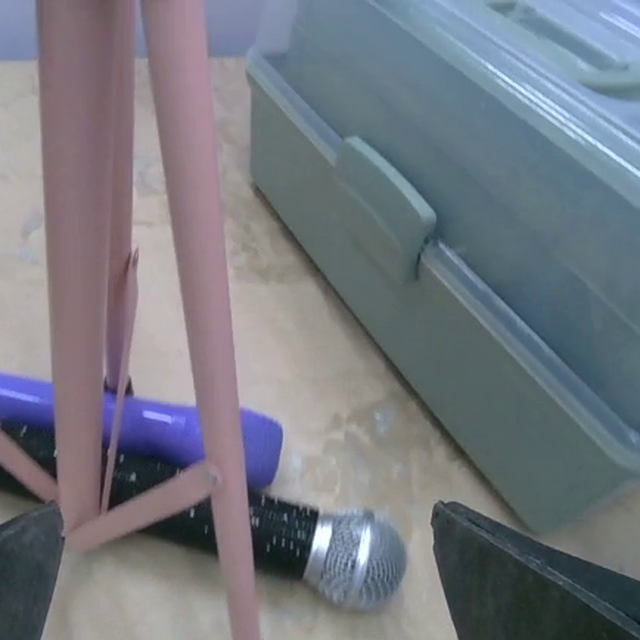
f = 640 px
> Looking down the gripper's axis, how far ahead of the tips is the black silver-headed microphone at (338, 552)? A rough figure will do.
about 93 mm
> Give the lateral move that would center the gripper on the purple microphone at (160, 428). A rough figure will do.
left: 50 mm
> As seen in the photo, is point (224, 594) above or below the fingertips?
below
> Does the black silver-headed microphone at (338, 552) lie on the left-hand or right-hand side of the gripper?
right
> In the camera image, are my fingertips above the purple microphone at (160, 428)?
no
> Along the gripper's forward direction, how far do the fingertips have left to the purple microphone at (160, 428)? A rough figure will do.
about 160 mm
